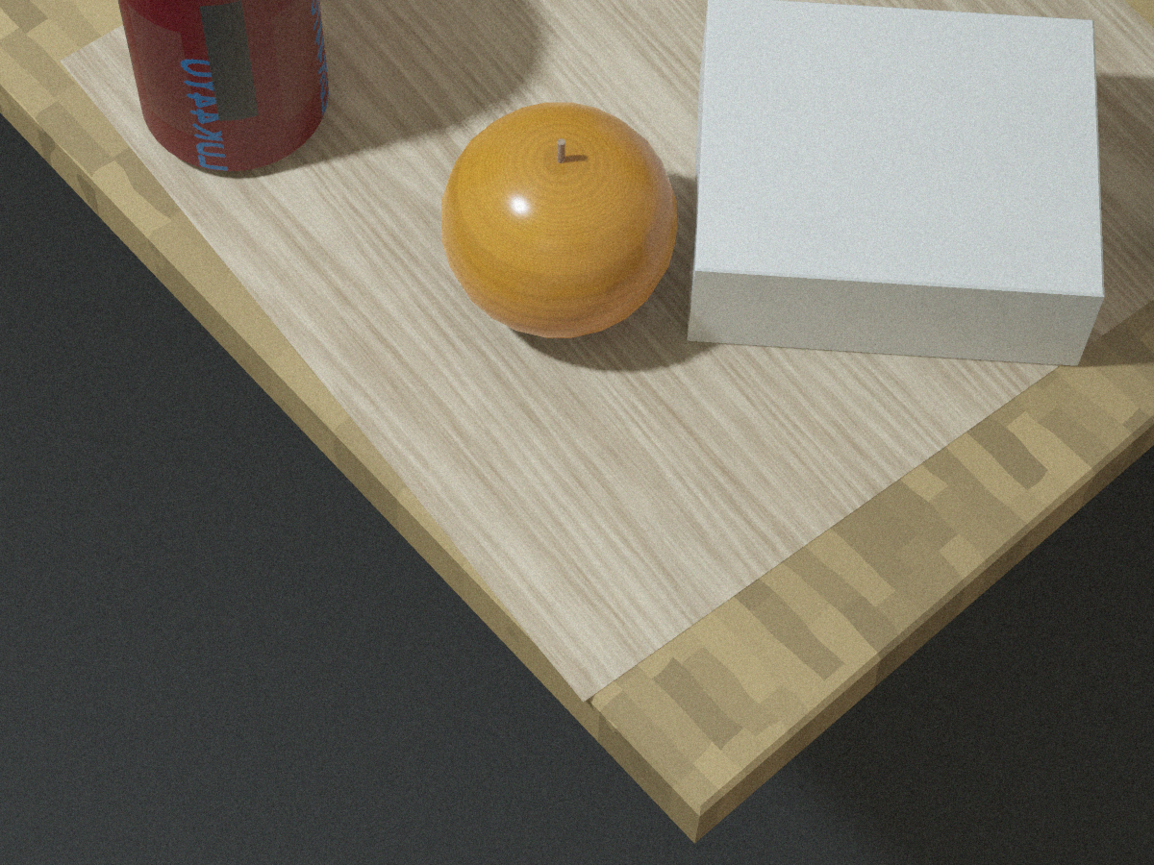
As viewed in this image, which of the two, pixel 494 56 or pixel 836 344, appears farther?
pixel 494 56

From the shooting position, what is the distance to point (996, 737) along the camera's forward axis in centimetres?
152.8

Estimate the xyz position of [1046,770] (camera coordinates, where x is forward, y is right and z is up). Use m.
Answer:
(1.520, 0.272, -0.196)

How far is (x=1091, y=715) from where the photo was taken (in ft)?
5.039

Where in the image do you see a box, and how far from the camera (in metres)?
(896, 182), 0.859 metres

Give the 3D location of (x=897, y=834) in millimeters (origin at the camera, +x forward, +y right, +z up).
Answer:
(1499, 183, -230)

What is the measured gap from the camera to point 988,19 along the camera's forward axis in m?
0.891

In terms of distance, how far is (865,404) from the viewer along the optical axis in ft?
2.867

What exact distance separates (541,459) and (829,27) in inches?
6.98

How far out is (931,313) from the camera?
0.857 metres

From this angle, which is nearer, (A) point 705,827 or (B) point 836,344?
(A) point 705,827

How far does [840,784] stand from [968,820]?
2.97 inches

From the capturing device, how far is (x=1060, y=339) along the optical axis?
867 mm

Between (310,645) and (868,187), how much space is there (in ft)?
2.496

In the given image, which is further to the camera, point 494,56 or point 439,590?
point 439,590

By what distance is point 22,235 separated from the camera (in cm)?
167.2

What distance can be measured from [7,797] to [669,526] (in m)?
0.759

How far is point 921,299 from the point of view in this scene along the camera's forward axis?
2.788 feet
